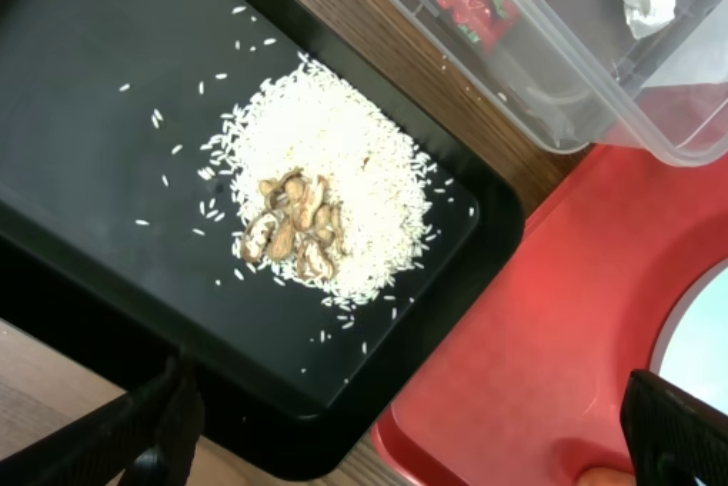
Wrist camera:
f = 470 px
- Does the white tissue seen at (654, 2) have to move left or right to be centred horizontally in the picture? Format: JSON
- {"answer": "left"}
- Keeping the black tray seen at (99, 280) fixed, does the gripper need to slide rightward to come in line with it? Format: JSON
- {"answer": false}
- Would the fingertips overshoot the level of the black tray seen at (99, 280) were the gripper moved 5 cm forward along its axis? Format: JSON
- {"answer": false}
